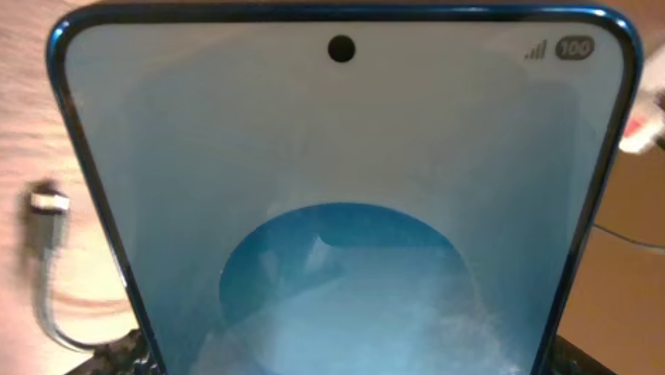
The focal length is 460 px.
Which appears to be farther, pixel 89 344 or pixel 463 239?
pixel 89 344

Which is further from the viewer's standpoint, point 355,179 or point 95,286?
point 95,286

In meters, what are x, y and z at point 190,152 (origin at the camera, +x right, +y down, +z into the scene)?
(-0.021, -0.005, 0.069)

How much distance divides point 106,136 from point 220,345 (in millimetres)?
42

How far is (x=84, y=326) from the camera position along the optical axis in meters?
0.255

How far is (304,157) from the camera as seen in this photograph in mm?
69

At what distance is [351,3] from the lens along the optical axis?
0.061 metres

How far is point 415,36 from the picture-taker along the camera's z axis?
0.061 meters

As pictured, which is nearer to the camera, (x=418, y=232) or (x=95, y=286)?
(x=418, y=232)

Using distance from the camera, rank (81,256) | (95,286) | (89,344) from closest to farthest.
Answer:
(81,256), (95,286), (89,344)

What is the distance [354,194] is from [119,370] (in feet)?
0.164

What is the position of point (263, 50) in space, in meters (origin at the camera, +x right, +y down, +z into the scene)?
(-0.009, -0.019, 0.063)

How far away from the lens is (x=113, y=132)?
6.9 centimetres

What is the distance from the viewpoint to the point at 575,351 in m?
0.081

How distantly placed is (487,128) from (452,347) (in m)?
0.042

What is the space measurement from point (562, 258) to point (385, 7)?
0.161ft

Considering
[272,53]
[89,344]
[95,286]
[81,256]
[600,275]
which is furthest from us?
[600,275]

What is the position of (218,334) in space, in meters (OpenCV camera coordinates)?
(-0.021, 0.027, 0.085)

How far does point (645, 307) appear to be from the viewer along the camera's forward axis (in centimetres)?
75.2

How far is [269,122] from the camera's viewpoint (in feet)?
0.220

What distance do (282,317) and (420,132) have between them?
4.1 centimetres

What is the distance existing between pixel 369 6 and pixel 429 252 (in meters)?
0.039

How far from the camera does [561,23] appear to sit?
5.8cm
